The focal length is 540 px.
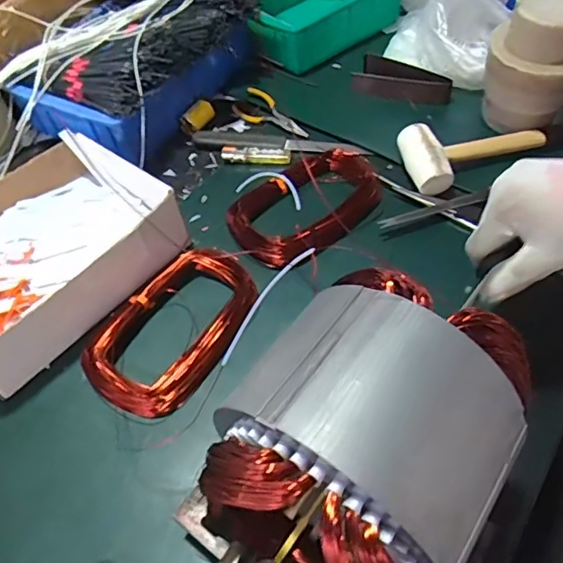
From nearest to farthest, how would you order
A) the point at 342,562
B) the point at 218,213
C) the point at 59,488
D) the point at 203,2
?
the point at 342,562
the point at 59,488
the point at 218,213
the point at 203,2

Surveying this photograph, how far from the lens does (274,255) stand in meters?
0.577

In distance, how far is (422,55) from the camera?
0.757m

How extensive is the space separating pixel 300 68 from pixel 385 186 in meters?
0.276

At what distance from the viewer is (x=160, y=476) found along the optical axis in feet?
1.508

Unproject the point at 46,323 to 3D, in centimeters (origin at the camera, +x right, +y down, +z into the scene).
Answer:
(-21.6, 3.8, 51.0)

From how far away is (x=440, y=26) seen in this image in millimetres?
727

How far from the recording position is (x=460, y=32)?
767 mm

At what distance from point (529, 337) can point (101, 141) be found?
554mm

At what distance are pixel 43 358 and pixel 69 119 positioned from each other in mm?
313

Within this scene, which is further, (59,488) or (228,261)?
(228,261)

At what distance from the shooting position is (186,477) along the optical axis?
1.501ft

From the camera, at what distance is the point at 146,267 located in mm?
562

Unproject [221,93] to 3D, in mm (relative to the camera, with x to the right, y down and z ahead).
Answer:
(-88, -275, 786)

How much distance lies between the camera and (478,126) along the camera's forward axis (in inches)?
29.02

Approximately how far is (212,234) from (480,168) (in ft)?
1.072

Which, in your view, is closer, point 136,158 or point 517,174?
point 517,174

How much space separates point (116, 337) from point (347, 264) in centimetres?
24.4

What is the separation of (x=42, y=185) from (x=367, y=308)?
18.53 inches

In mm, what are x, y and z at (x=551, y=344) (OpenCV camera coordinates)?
(281, 65, 556)

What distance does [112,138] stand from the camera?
2.218ft

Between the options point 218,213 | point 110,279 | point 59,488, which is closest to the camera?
point 59,488

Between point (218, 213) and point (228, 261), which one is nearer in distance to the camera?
point (228, 261)
